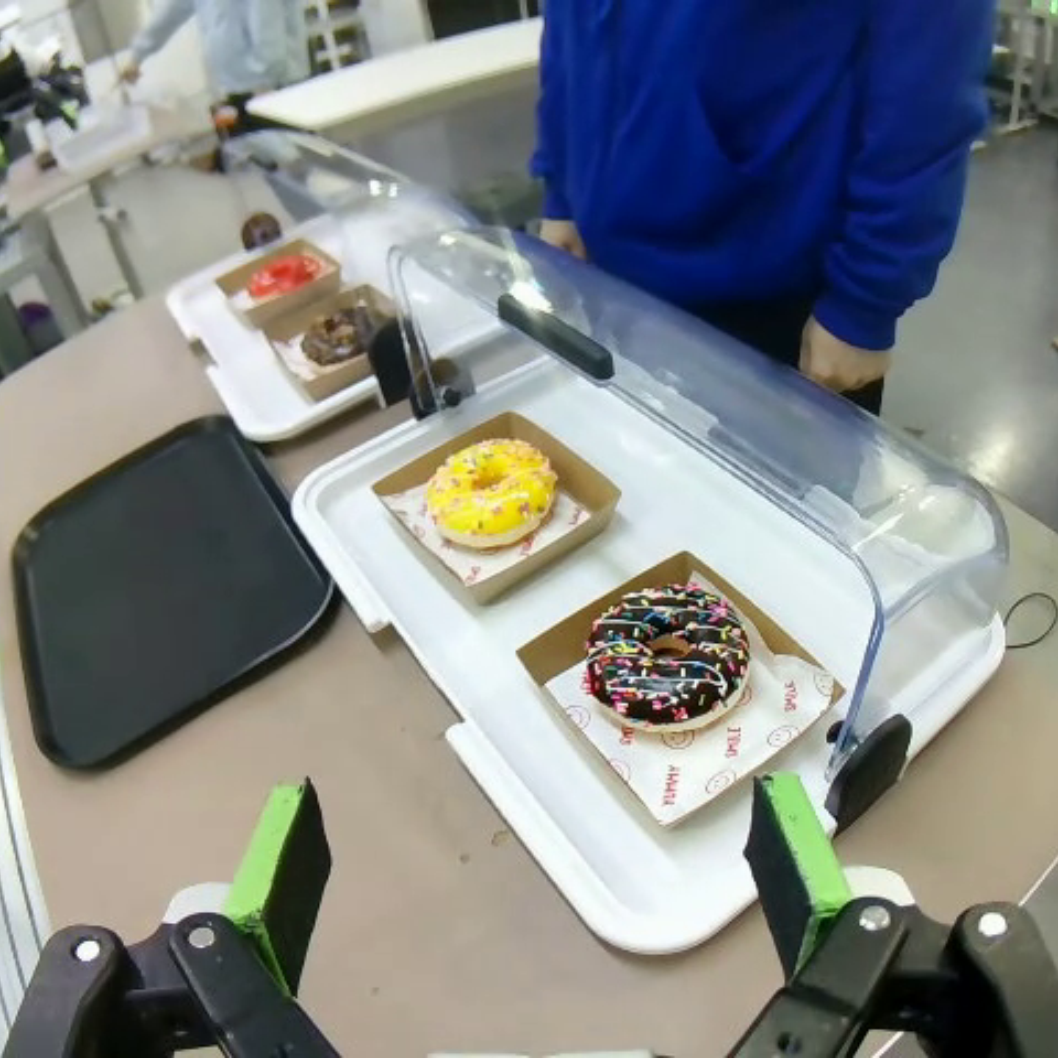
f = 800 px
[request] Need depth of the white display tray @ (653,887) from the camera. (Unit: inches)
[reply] 15.1
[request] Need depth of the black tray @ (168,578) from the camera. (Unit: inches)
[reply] 22.9
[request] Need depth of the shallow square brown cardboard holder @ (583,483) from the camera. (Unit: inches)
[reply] 22.2
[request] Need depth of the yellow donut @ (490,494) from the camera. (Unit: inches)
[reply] 21.7
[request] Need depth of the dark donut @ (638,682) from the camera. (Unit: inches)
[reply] 16.9
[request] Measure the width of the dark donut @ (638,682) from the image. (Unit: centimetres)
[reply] 8.9
